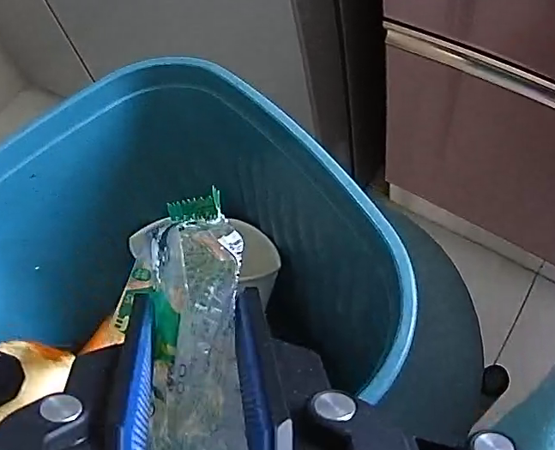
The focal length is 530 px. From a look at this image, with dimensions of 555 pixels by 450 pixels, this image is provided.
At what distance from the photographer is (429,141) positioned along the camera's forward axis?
0.67m

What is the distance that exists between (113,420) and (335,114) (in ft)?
2.09

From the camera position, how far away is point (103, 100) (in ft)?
0.79

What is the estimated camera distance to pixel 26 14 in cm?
87.0

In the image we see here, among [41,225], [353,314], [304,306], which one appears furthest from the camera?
[304,306]

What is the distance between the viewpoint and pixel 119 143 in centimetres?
26.3

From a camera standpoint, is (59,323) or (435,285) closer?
(59,323)

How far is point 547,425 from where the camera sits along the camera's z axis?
95 mm

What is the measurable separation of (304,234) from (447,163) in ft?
1.62

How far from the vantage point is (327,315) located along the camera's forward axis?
0.27 metres

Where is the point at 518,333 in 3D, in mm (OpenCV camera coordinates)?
(380, 171, 752)

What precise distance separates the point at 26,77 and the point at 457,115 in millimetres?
1089

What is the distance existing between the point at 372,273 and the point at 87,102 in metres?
0.16

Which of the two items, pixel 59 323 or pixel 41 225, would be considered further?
pixel 59 323

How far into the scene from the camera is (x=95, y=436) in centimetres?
7.3

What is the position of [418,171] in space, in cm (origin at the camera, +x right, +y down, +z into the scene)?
(20.4, -7.4, 74.0)

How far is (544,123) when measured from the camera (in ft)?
1.70

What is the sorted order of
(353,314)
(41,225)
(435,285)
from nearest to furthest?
1. (353,314)
2. (41,225)
3. (435,285)

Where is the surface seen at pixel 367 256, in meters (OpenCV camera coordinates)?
(0.032, 0.011, 0.186)

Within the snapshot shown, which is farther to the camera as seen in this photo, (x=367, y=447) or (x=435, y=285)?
(x=435, y=285)

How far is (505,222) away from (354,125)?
0.848 feet

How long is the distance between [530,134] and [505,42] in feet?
0.39

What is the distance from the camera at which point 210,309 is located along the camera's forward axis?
0.369 feet
